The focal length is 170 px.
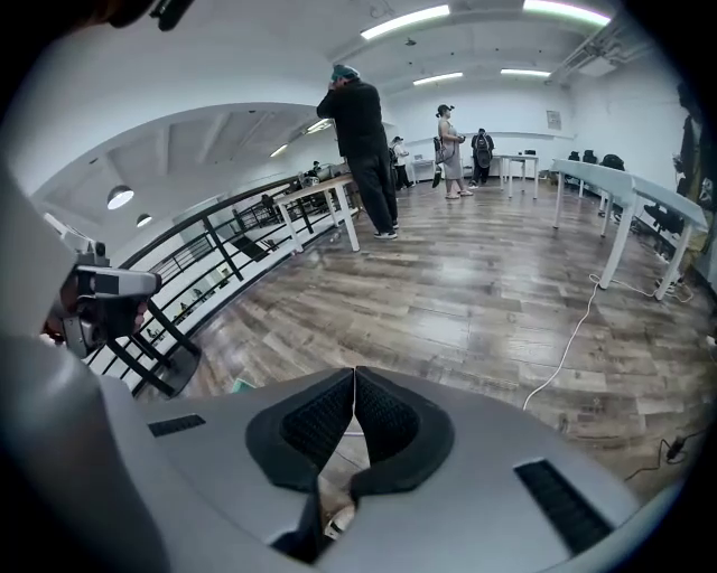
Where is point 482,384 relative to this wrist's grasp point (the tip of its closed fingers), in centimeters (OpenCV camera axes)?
(50.0, 34.2, 40.3)

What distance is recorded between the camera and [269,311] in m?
1.291

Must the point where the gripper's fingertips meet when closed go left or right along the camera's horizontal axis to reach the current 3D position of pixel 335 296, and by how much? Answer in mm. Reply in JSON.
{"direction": "left", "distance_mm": 141}

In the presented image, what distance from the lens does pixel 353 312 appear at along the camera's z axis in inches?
41.11

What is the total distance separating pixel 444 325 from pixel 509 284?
55.4 cm

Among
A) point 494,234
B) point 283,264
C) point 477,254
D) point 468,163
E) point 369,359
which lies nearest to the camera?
point 369,359

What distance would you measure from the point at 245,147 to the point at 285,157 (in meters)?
1.529

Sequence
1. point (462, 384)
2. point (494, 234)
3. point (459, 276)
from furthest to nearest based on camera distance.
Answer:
point (494, 234) → point (459, 276) → point (462, 384)

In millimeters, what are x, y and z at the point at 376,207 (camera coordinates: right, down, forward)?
(216, -768, 1625)

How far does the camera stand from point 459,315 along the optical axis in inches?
31.72

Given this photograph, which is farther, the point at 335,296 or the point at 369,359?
the point at 335,296

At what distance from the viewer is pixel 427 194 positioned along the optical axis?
354.5cm

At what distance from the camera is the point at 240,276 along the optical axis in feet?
5.914

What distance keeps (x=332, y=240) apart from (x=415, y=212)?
4.624ft

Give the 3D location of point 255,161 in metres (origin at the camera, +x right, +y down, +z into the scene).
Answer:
(-3.697, -4.516, 4.945)

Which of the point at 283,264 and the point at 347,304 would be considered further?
the point at 283,264

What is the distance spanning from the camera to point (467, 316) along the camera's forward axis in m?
0.786

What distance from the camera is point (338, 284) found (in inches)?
52.86

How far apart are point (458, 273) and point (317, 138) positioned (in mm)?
6647

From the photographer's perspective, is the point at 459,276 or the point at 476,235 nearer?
the point at 459,276

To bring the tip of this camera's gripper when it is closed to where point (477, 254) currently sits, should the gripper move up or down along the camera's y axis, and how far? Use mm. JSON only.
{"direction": "up", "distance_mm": 282}

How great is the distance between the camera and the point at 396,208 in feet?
6.120

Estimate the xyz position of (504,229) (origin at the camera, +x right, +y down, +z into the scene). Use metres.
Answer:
(1.555, -0.556, 1.387)

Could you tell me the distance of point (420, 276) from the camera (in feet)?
3.773

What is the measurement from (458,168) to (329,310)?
3.343m

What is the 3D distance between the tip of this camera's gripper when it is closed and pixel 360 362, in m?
0.724

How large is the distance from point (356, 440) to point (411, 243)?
158.3cm
